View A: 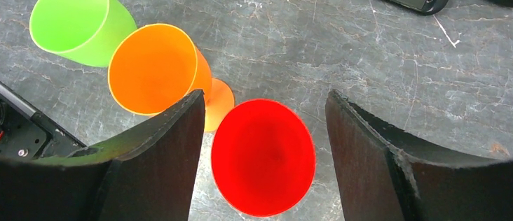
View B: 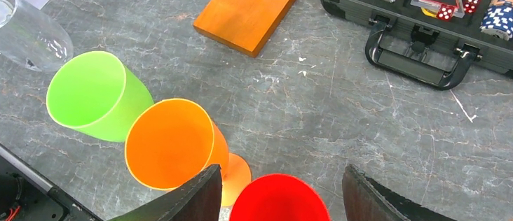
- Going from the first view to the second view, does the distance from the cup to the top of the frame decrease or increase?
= increase
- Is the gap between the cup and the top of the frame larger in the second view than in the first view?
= yes
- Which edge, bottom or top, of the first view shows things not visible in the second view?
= bottom
